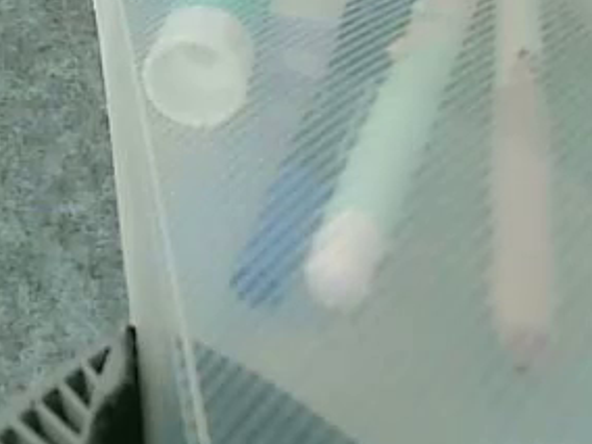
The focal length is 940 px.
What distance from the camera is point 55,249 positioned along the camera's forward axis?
237 mm

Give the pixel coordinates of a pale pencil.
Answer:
(518, 167)

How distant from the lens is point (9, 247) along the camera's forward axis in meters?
0.236

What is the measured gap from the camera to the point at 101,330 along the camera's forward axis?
0.774ft

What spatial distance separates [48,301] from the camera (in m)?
0.236

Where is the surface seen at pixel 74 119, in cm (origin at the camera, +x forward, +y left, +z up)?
(24.2, 5.7, 2.6)

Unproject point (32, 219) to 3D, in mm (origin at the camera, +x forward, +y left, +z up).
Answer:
(237, 67, 1)

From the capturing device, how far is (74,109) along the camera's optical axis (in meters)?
0.242

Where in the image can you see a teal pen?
[392,149]

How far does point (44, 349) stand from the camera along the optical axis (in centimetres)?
23.4

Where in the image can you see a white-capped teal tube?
(207, 23)

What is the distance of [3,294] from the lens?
0.235m

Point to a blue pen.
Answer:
(299,157)

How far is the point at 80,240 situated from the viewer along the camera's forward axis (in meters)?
0.238
